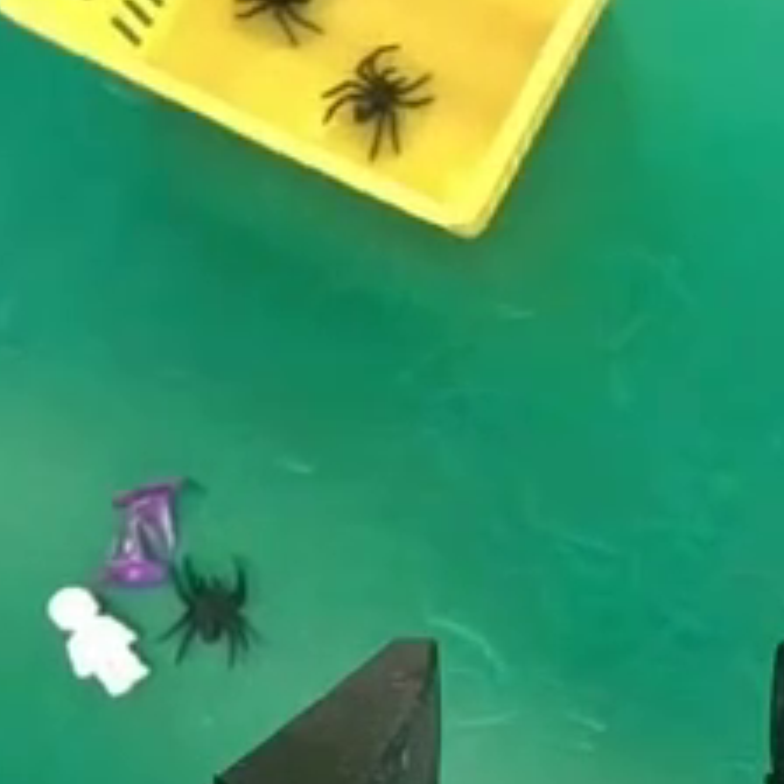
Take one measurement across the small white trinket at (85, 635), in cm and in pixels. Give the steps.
Actual size ≈ 3.7 cm
Endpoints: (50, 600), (134, 684)
Size in pixels = √((134 - 50)² + (684 - 600)²) = 119 px
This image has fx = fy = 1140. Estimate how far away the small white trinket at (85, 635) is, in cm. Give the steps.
Distance = focal length · actual size / size in pixels = 1140 · 3.7 / 119 = 35.4 cm
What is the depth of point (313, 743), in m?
0.081
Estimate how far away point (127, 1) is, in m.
0.341
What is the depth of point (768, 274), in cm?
32.7
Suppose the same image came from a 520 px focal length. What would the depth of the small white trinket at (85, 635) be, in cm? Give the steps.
Distance = focal length · actual size / size in pixels = 520 · 3.7 / 119 = 16.2 cm
